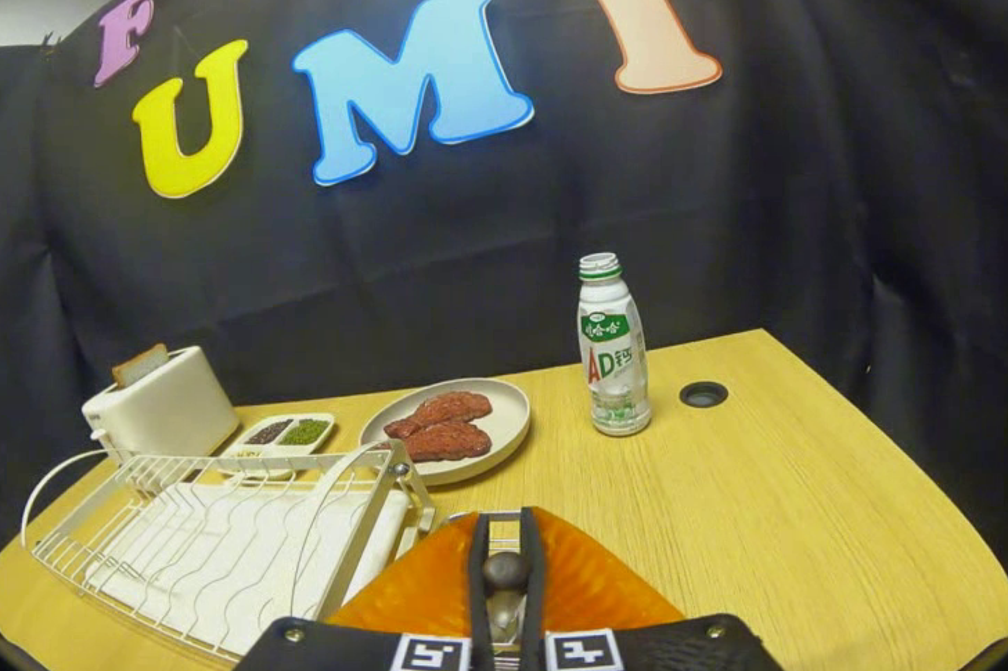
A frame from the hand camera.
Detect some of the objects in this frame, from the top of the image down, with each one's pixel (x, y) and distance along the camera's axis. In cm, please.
yellow letter: [171, 172], 57.5 cm
white green bottle: [609, 329], 37.1 cm
brown cooked meat: [459, 406], 51.2 cm
white toaster: [180, 408], 48.1 cm
white round plate: [507, 424], 47.5 cm
brown cooked meat: [442, 440], 44.2 cm
white wire dish rack: [201, 555], 30.6 cm

